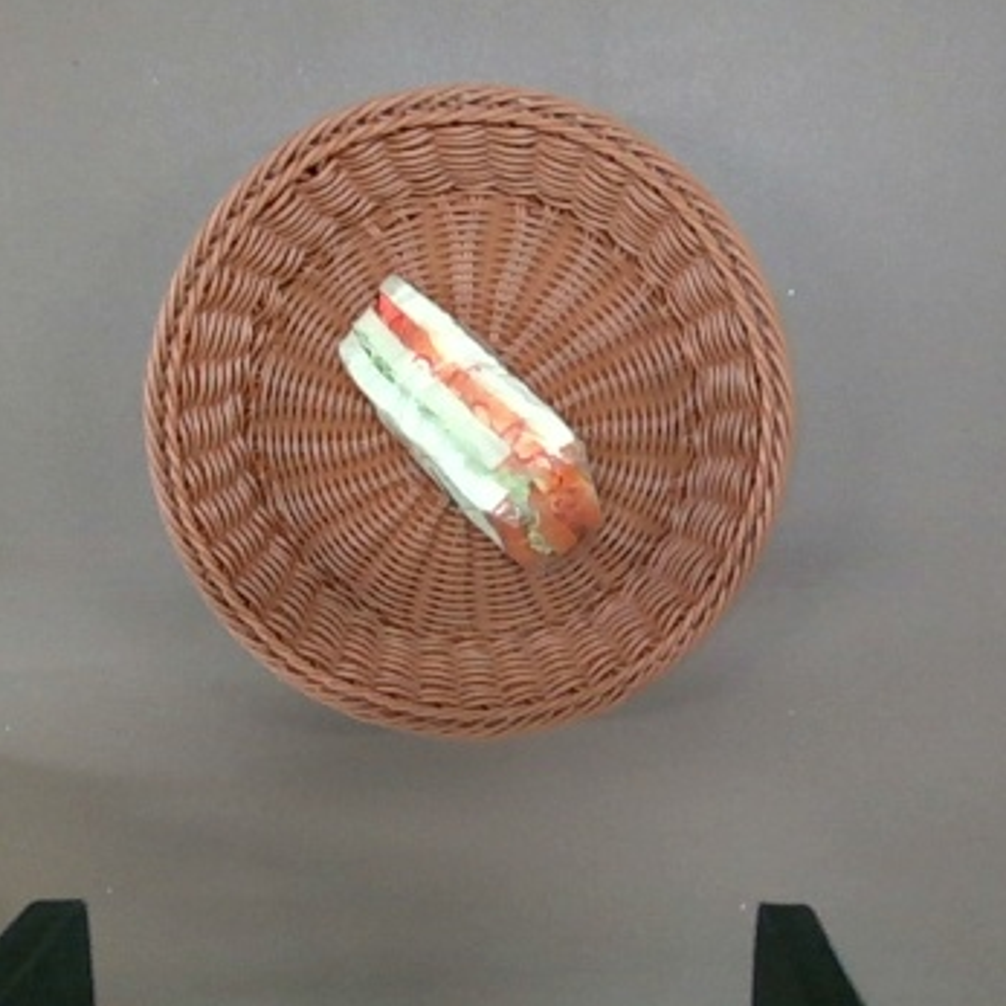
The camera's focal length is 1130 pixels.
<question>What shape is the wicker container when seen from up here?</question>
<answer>Round, like a circle</answer>
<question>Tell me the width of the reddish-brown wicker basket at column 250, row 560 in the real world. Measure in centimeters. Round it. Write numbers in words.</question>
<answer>twenty-nine centimetres</answer>
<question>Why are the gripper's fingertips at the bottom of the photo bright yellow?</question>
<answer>They aren't yellow; the fingertips at the bottom corners are black.</answer>
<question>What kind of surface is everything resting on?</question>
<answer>It's a plain gray surface.</answer>
